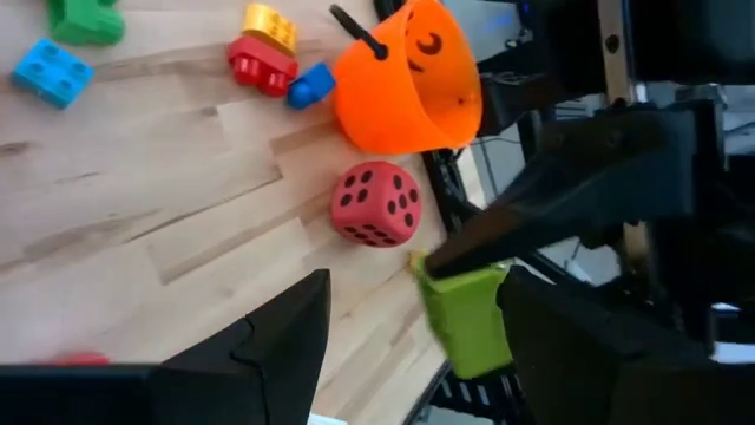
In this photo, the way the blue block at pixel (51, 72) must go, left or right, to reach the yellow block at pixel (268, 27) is right.
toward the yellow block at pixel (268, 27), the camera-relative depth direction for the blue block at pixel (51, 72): farther
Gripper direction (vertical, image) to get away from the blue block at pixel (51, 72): down.
